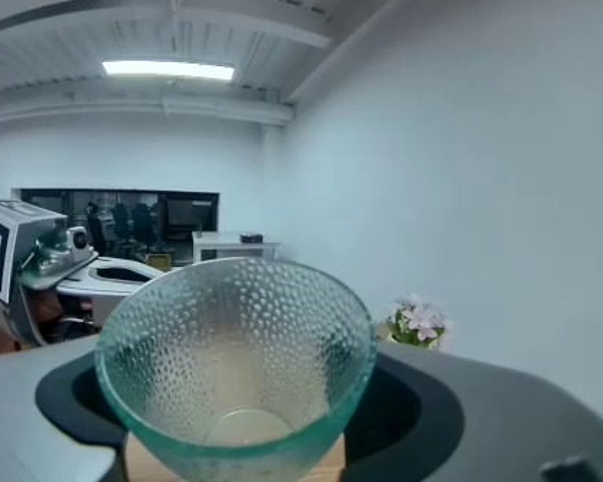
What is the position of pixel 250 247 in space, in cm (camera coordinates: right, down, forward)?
(-51.7, 7.0, 219.6)

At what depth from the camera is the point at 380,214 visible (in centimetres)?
145.8

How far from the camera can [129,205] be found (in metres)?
2.431

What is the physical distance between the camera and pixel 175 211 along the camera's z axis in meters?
2.846

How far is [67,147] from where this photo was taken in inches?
66.55

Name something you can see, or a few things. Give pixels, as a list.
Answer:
- cup [234,367]

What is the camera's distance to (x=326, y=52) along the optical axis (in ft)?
5.007

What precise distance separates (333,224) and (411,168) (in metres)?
0.825

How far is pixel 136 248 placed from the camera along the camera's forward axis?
2638 mm

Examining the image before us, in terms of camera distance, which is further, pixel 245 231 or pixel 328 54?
pixel 245 231

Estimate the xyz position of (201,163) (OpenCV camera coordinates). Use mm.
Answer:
(-1330, -1066, 2641)

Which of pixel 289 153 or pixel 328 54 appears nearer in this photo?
pixel 328 54

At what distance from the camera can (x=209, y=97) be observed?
194.1 centimetres

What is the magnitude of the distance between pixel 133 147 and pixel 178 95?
1.075m

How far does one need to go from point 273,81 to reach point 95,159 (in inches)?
104.17

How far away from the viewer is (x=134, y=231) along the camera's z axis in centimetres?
257.6

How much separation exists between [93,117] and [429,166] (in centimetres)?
370.8
